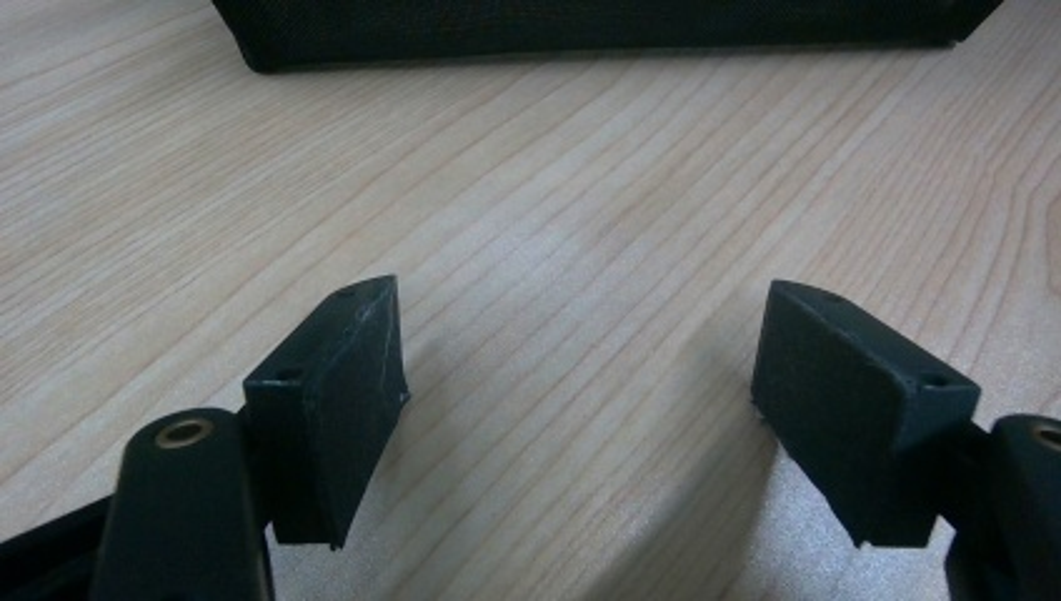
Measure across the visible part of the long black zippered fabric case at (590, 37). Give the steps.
Real size ≈ 19.5 cm
Opposite edges: (233, 37), (967, 37)
Size in pixels = 967 - 233 = 734 px
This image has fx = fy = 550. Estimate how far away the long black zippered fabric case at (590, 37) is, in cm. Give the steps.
Depth = focal length · real size / size in pixels = 550 · 19.5 / 734 = 14.6 cm
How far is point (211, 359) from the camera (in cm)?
10.7
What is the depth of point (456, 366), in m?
0.106
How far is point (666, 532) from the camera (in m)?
0.092
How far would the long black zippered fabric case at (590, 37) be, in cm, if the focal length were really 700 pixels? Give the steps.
Depth = focal length · real size / size in pixels = 700 · 19.5 / 734 = 18.6 cm
